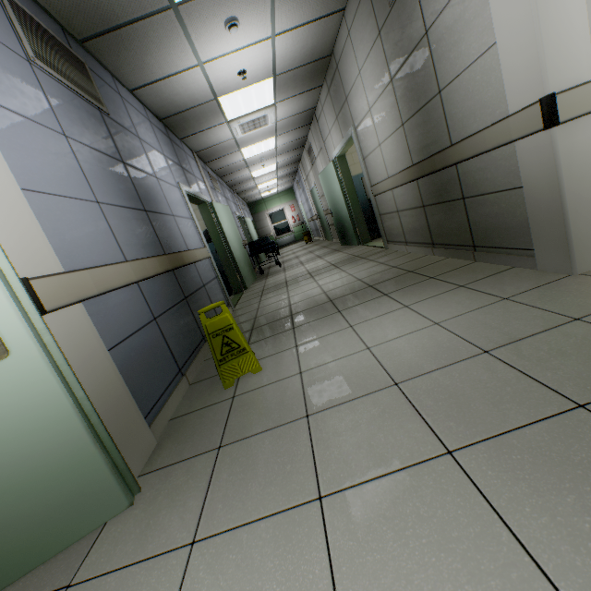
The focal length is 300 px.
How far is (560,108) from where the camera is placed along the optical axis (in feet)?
5.77

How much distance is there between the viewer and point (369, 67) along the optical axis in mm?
3738

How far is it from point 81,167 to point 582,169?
11.1ft

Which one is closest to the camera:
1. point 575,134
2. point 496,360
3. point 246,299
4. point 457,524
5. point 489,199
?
point 457,524

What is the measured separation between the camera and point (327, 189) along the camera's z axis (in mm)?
7781

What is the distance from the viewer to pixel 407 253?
450 centimetres

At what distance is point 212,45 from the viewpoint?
356 cm

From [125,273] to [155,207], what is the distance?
1.49m

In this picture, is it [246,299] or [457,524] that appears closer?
[457,524]

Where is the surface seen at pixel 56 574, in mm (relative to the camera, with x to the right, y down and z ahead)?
(-947, 1109, 1173)

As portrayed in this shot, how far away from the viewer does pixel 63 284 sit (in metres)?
1.54

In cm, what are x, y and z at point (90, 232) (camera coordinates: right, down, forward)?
(-139, -43, 201)

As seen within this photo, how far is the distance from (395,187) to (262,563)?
167 inches

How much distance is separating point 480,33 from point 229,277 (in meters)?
5.44

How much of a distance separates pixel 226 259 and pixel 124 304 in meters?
4.45

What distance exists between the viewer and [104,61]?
126 inches

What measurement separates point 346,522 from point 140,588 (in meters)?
0.74

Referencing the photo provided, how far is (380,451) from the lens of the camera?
1189 mm

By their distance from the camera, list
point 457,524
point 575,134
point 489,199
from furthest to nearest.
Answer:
point 489,199 → point 575,134 → point 457,524

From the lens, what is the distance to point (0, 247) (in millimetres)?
1160

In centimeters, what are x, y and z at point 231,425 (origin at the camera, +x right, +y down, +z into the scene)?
(-38, 77, 175)

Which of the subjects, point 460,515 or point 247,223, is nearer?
point 460,515

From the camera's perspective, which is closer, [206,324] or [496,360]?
[496,360]
